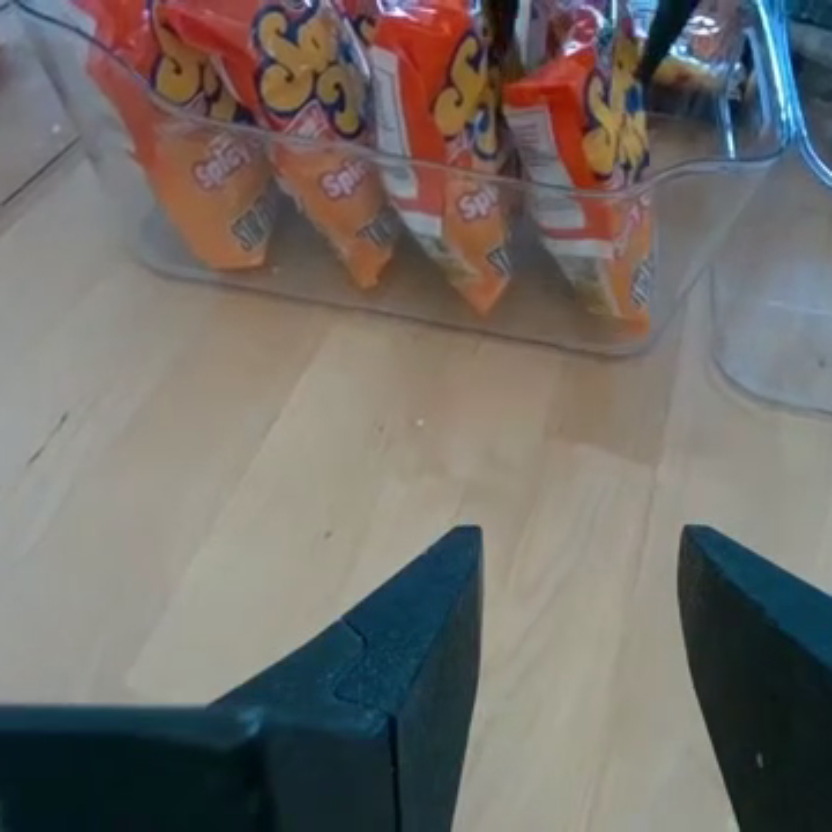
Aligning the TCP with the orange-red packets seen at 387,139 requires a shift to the left.
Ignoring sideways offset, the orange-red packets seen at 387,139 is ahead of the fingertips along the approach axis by 7 in.
